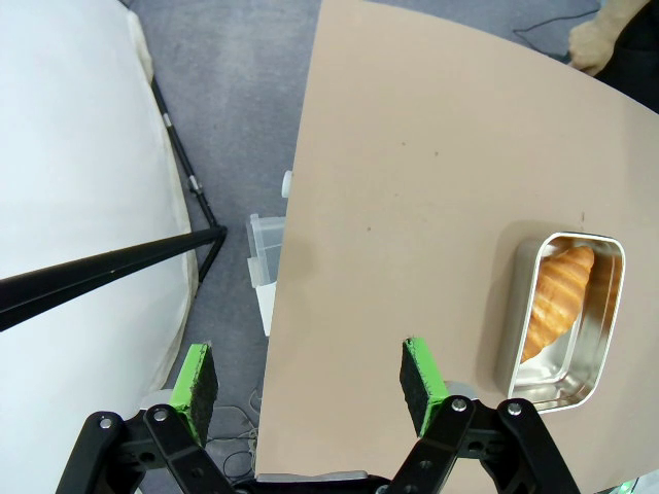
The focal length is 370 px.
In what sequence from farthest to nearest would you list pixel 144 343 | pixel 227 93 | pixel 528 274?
pixel 227 93
pixel 144 343
pixel 528 274

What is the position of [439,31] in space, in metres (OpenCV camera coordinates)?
(0.109, -0.221, 0.317)

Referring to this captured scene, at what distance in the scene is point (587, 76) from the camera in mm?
330

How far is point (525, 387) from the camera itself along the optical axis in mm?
370

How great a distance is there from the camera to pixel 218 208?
1214 mm

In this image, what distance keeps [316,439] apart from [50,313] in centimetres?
48.6

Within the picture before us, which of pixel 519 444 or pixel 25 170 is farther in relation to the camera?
pixel 25 170

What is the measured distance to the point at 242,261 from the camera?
48.91 inches

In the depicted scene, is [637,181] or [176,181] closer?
[637,181]

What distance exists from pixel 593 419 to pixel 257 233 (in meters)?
0.929

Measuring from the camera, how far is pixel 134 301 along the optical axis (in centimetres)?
77.9

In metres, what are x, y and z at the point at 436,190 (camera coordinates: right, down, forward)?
(0.100, -0.058, 0.337)

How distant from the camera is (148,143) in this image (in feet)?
3.321

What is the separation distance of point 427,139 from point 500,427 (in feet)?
0.946

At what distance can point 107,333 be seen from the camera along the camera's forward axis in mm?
662

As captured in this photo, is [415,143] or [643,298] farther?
[643,298]

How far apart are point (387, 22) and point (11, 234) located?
58.6 cm

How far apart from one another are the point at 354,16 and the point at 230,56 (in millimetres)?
1017

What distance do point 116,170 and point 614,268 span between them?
975mm

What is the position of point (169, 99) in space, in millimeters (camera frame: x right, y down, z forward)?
(-560, -536, 1152)

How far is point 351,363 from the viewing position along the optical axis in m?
0.355

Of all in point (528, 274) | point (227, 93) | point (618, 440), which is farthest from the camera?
point (227, 93)

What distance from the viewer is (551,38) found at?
1.167m
